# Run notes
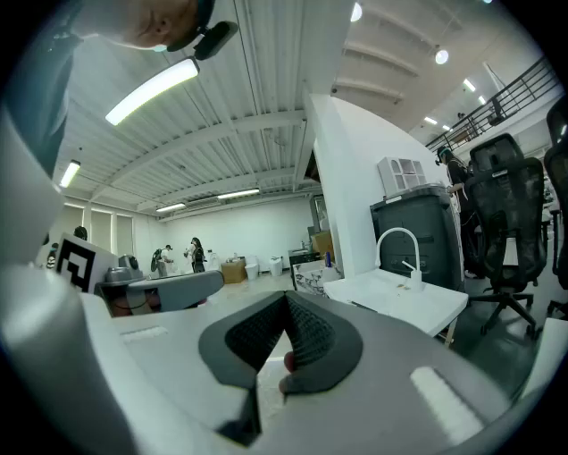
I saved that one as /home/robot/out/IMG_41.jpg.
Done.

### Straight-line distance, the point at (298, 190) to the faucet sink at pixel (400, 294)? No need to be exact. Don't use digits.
three hundred ninety-seven centimetres

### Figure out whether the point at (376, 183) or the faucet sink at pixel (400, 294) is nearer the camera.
the faucet sink at pixel (400, 294)

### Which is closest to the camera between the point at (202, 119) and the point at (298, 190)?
the point at (202, 119)

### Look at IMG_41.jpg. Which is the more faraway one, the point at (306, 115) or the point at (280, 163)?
the point at (280, 163)

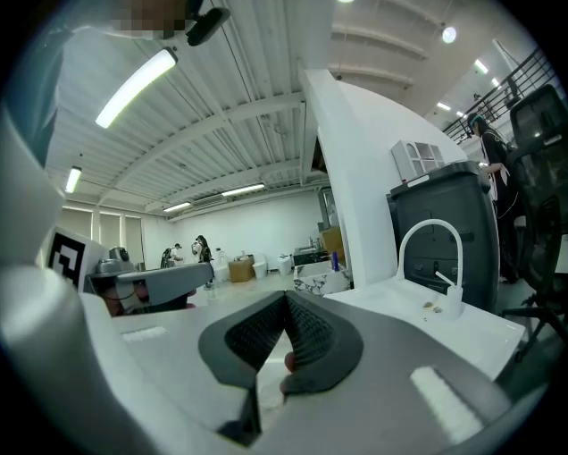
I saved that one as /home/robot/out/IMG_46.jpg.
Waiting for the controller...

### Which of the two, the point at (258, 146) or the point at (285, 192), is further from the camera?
the point at (285, 192)

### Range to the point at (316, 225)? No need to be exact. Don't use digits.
four hundred eight centimetres

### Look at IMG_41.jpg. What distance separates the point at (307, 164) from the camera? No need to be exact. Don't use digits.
two hundred sixty-five centimetres

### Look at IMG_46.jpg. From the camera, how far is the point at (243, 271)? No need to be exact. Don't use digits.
three hundred sixty-six centimetres

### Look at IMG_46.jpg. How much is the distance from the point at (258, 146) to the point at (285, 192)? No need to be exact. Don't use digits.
one hundred ninety-one centimetres

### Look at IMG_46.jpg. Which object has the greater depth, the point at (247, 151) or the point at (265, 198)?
the point at (265, 198)

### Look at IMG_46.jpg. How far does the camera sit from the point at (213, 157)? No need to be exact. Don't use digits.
two hundred twenty-eight centimetres

